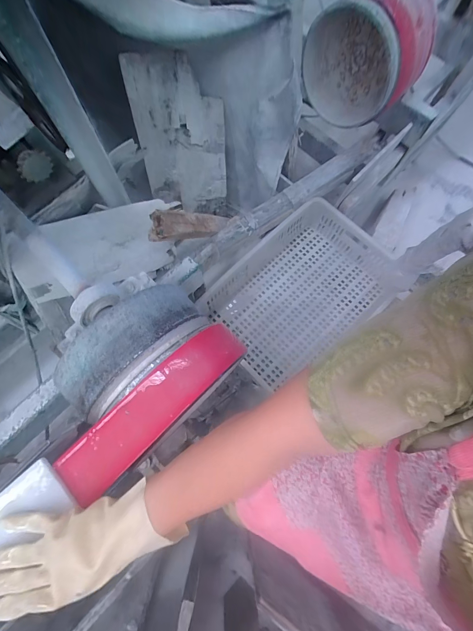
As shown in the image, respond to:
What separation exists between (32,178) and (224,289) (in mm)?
582

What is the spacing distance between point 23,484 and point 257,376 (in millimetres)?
682

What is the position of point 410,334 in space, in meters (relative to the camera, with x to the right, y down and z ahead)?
(0.114, 0.012, 0.186)

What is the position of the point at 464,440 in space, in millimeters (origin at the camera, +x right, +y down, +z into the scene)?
(153, 84, 191)

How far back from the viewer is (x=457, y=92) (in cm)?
104.4

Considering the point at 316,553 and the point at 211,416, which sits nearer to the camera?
the point at 316,553

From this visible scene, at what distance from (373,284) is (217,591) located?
1.193 meters

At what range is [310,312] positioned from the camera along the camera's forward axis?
3.281 ft

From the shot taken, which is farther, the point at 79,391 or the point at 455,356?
the point at 79,391

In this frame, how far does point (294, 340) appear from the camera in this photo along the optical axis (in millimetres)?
974

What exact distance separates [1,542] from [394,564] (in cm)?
47.4

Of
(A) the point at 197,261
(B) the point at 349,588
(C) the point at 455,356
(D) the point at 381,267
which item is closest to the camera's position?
(C) the point at 455,356

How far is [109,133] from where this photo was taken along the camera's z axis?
1.163 metres

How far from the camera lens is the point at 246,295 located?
1018mm

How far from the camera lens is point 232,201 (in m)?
1.319

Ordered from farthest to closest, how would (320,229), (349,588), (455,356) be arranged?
(320,229)
(349,588)
(455,356)

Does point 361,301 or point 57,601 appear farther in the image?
point 361,301

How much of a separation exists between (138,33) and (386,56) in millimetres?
616

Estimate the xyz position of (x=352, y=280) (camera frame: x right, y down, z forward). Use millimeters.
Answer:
(425, -129, 1042)

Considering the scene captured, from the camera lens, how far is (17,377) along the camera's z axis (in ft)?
3.838

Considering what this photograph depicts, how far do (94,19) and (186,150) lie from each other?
0.380 meters

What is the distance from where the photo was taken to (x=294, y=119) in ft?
2.862

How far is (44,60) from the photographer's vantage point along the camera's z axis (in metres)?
0.438
